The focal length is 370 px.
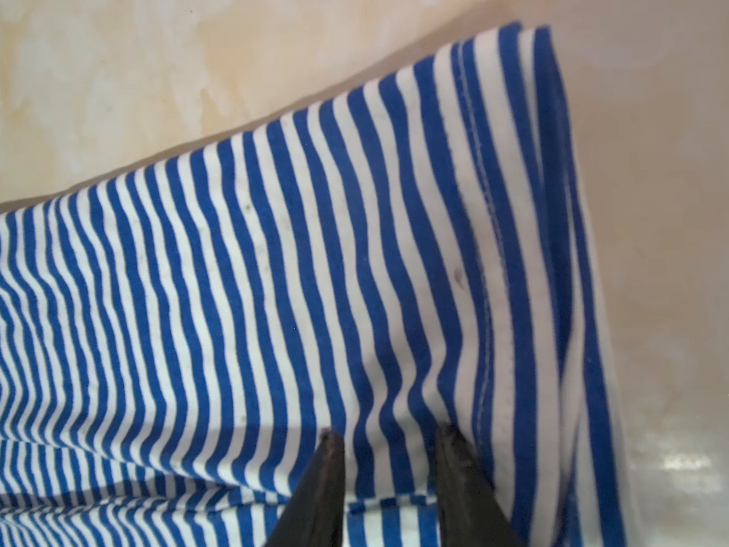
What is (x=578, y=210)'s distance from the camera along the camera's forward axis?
0.260 feet

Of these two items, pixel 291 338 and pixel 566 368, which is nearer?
pixel 566 368

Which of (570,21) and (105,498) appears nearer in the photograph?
(570,21)

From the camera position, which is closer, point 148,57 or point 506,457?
point 506,457

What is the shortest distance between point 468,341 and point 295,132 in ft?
0.23

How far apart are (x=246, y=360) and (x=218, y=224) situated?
0.04 metres

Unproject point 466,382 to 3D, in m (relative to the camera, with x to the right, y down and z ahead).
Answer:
(0.025, 0.025, 0.092)

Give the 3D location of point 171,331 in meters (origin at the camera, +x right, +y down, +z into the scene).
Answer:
(-0.065, 0.018, 0.132)

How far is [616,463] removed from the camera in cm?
8.5

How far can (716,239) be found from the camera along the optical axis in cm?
7.2

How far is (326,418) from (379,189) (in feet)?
0.21

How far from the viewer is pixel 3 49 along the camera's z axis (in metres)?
0.15

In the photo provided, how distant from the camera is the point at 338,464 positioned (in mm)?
89

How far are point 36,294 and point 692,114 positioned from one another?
0.22 metres

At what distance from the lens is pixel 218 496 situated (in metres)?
0.13

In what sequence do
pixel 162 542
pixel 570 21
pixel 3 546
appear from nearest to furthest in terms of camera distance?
pixel 570 21, pixel 162 542, pixel 3 546

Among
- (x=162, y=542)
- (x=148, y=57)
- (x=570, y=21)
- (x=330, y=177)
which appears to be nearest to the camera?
(x=570, y=21)

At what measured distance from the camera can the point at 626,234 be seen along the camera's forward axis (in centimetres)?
7.8

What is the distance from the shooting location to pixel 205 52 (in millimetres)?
112

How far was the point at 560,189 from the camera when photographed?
7.8cm

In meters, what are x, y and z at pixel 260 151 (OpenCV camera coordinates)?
(-0.030, -0.033, 0.106)

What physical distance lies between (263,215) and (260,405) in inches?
2.21

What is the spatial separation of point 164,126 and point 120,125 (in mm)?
20
